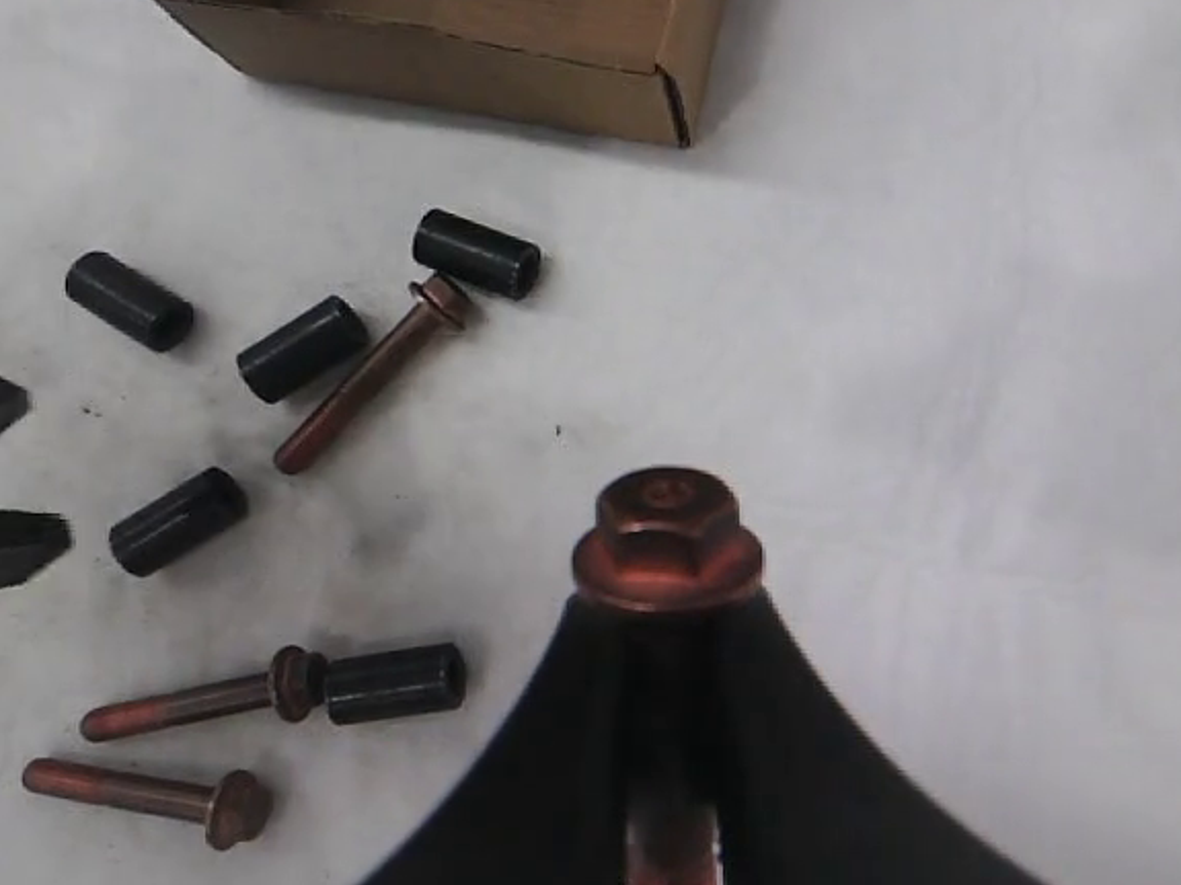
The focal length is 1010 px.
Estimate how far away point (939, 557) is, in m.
0.27
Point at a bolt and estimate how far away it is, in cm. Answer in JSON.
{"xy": [668, 532], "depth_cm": 9.9}
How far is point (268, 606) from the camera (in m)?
0.29
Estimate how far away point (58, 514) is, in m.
0.29
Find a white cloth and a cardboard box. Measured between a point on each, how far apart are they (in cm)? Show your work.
White cloth: at (1021, 319), depth ≈ 27.8 cm
Cardboard box: at (405, 40), depth ≈ 26.3 cm
Offset in the image plane ≈ 18.0 cm
Depth offset = 27.8 - 26.3 = 1.5 cm
Distance = sqrt(offset in the image plane^2 + depth offset^2) = sqrt(18.0^2 + 1.5^2) = 18.1 cm
